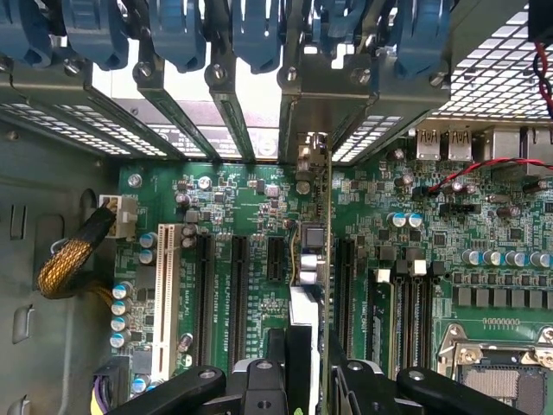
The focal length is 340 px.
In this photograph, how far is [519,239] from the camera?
0.202m

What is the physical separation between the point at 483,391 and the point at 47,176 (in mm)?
259

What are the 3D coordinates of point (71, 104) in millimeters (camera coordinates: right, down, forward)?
(-64, -34, 105)

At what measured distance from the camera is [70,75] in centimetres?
9.4

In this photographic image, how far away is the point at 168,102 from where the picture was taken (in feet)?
0.348

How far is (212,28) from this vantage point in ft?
0.299

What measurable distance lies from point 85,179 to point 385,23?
0.164 meters

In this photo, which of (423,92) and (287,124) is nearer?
(423,92)

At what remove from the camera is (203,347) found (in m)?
0.198

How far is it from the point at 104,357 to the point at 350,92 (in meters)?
0.202

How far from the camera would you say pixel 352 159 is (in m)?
0.186

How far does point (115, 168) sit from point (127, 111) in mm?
101

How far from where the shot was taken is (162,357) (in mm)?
188

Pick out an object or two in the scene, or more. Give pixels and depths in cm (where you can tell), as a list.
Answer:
- yellow braided cable [69,264]
- green motherboard [234,202]: 20.4 cm
- gpu [311,246]

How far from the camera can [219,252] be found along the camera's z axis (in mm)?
202

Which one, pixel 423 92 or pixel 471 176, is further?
pixel 471 176

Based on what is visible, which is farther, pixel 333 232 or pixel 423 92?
pixel 333 232

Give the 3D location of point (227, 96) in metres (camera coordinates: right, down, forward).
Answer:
(-0.014, -0.034, 0.099)
